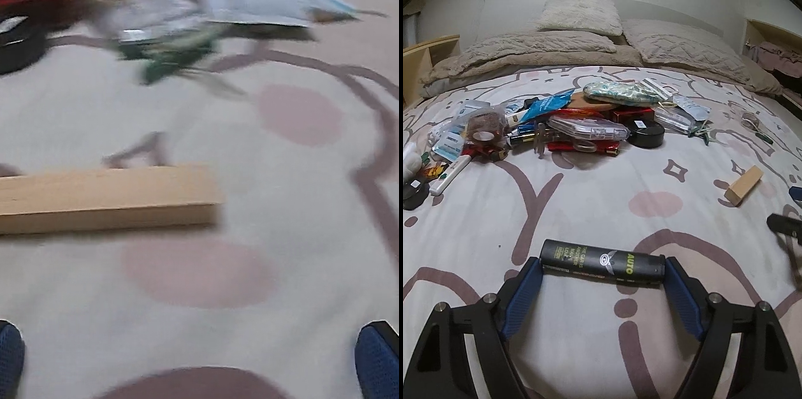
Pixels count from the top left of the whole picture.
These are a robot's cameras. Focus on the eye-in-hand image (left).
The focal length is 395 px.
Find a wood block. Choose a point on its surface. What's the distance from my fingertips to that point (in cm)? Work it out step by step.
Where the fingertips would meet: pixel (195, 321), depth ≈ 12.9 cm
Wood block: pixel (84, 199), depth ≈ 12.7 cm
Ahead = object depth - fingertip depth = 12.7 - 12.9 = -0.2 cm
Right of the fingertips ≈ -3.7 cm
Down from the fingertips ≈ -4.1 cm
Total distance = sqrt(ahead^2 + right^2 + down^2) = sqrt((-0.2)^2 + (-3.7)^2 + (-4.1)^2) = 5.5 cm
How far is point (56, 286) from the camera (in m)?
0.119
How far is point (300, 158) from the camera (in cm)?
15.8
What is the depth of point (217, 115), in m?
0.172
